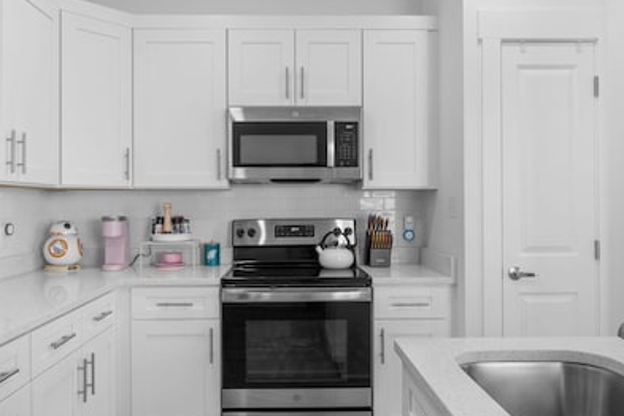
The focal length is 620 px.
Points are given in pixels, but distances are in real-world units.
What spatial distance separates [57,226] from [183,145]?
2.63ft

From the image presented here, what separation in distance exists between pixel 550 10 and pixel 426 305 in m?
1.54

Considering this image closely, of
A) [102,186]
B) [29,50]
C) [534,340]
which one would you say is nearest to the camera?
[534,340]

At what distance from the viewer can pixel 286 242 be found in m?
3.66

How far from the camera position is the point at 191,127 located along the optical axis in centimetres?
339

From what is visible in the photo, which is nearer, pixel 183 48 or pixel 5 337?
pixel 5 337

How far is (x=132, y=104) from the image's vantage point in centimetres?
335

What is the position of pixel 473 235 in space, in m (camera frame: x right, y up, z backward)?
(0.76, -0.13, -2.93)

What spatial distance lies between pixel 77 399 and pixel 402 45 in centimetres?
240

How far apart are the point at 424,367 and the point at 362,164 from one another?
2.10 meters

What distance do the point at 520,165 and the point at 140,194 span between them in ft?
7.03

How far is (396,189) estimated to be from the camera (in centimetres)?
358

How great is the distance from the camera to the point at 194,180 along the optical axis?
3411 mm

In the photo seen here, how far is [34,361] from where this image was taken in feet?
6.55

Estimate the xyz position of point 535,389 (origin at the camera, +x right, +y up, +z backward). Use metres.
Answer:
(0.53, -0.43, -1.48)

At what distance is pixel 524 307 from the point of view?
2948 millimetres

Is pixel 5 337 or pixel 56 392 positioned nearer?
pixel 5 337

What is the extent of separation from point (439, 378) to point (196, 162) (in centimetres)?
237

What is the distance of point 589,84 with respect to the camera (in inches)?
114

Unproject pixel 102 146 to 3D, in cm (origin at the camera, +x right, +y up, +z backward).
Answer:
(-111, 32, -322)

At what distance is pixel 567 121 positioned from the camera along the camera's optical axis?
291cm

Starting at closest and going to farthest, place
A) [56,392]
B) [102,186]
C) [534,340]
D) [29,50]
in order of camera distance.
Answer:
[534,340] → [56,392] → [29,50] → [102,186]
